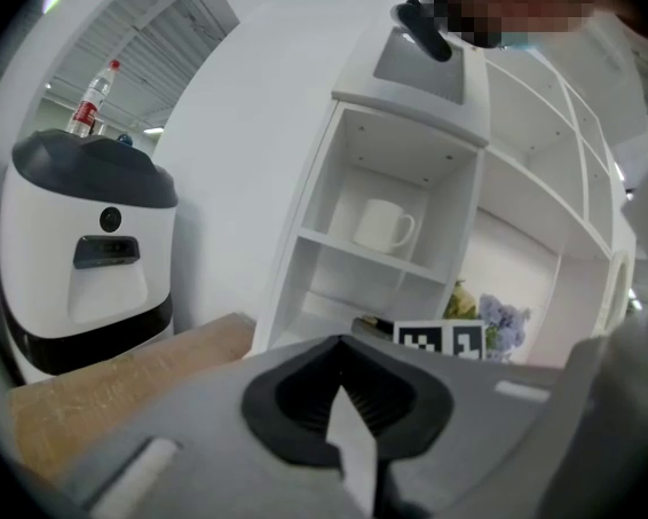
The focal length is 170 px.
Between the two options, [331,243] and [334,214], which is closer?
[331,243]

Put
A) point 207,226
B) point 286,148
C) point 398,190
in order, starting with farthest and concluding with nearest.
1. point 207,226
2. point 286,148
3. point 398,190

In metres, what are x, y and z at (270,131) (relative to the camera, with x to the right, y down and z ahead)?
(-0.197, -0.462, 0.522)

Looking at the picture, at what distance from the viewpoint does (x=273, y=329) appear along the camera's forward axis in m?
0.31

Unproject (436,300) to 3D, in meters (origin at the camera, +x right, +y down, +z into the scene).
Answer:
(0.190, 0.072, 0.258)

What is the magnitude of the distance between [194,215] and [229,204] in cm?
19.8

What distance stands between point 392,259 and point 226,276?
586 mm

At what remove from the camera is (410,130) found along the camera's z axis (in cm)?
24.2

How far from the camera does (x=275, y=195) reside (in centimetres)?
53.7

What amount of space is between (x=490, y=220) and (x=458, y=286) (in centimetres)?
27.9

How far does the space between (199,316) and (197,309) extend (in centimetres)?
3.1

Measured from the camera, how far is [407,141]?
10.89 inches

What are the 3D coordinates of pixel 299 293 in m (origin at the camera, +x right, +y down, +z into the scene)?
(-0.061, 0.086, 0.424)

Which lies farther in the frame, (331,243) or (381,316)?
(381,316)

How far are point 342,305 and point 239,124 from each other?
0.78 metres

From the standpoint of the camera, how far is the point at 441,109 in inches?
7.85

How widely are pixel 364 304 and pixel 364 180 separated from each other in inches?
14.70

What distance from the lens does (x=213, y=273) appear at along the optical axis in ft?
2.00

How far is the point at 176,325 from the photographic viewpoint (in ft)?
2.26

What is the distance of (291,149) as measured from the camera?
1.688 ft

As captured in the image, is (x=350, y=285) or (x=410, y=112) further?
(x=350, y=285)

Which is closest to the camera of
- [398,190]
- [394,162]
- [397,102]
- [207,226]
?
[397,102]

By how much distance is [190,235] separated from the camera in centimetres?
62.2
